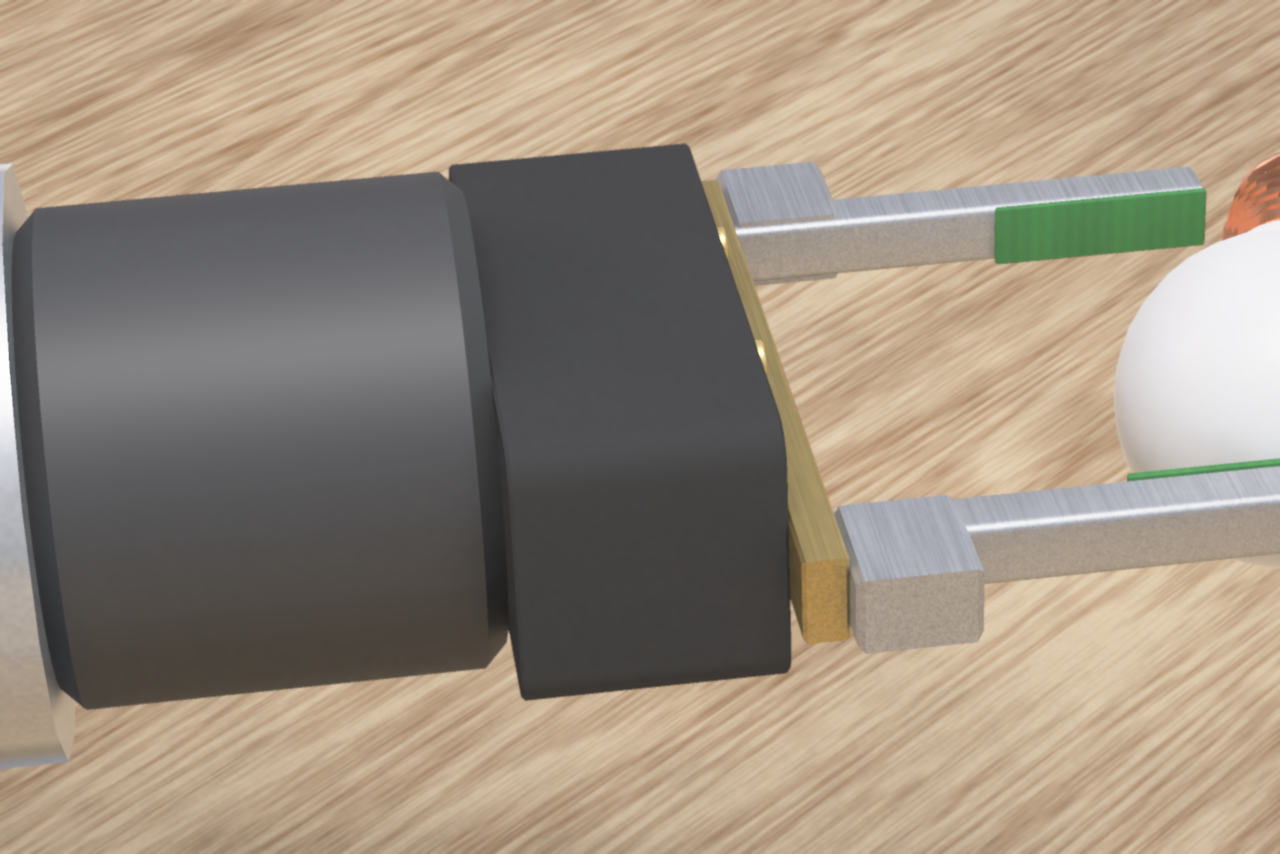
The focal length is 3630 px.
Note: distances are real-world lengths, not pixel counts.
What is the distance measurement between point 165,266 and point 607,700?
24.2 centimetres

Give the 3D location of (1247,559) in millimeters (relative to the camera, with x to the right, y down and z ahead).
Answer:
(81, 18, 483)

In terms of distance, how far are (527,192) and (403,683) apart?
7.90 inches

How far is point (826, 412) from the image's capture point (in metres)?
0.769

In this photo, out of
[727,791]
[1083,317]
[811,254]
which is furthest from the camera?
[1083,317]

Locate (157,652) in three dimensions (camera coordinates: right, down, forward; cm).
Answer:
(-6.2, 2.9, 46.7)

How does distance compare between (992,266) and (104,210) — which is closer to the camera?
(104,210)

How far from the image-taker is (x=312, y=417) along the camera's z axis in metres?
0.457

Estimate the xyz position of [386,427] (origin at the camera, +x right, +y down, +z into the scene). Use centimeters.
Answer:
(-3.2, 0.0, 45.7)

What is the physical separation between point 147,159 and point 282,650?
0.390 meters

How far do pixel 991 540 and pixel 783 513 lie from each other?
0.026 metres

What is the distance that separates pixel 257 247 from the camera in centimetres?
46.7

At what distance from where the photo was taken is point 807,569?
1.461 feet

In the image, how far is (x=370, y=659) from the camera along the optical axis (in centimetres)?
47.6

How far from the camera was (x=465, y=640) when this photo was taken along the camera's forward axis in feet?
1.556

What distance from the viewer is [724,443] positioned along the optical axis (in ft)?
1.471

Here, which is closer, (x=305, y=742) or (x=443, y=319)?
(x=443, y=319)

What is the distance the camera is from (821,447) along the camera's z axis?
2.489 feet

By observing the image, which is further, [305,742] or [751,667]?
[305,742]

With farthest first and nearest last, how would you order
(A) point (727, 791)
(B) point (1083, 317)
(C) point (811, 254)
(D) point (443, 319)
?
(B) point (1083, 317), (A) point (727, 791), (C) point (811, 254), (D) point (443, 319)

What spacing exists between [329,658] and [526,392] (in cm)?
4.6

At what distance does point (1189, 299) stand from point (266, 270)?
4.75 inches

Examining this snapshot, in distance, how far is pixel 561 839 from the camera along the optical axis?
656 millimetres
